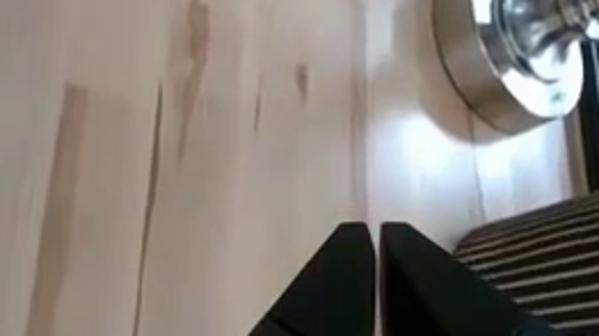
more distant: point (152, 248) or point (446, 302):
point (152, 248)
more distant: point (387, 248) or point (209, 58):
point (209, 58)
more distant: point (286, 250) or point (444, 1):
point (444, 1)
